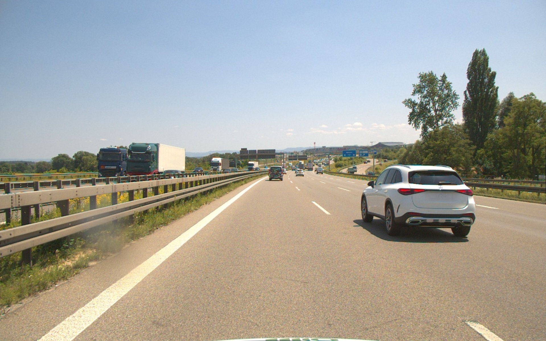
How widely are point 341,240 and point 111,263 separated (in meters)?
4.83

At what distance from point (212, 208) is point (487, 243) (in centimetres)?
1054

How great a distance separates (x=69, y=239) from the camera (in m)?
8.10

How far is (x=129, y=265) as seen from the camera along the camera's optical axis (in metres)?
7.16

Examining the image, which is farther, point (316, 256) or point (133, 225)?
point (133, 225)

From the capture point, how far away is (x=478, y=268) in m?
7.23

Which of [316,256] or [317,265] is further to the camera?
[316,256]

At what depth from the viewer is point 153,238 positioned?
32.9 ft

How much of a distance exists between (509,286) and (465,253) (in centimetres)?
244

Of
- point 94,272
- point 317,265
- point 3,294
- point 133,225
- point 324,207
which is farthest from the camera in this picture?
point 324,207

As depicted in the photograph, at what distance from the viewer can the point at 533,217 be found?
15449mm

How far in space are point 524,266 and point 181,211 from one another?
1010 centimetres

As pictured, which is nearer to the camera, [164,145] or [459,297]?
[459,297]

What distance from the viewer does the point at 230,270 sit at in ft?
22.8

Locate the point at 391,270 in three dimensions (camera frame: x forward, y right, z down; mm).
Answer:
(7083, 1756, 1518)

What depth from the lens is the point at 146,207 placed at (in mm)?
12032

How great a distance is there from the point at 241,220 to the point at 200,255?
18.5 feet

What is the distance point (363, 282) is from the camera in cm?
632

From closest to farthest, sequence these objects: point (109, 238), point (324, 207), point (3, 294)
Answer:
1. point (3, 294)
2. point (109, 238)
3. point (324, 207)

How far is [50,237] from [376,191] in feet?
27.3

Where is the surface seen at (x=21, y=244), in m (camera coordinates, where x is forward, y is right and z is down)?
(5.94, -3.31, 0.95)

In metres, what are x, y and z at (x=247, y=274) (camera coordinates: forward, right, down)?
(6.76, -0.44, 1.50)

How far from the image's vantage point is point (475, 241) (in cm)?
997
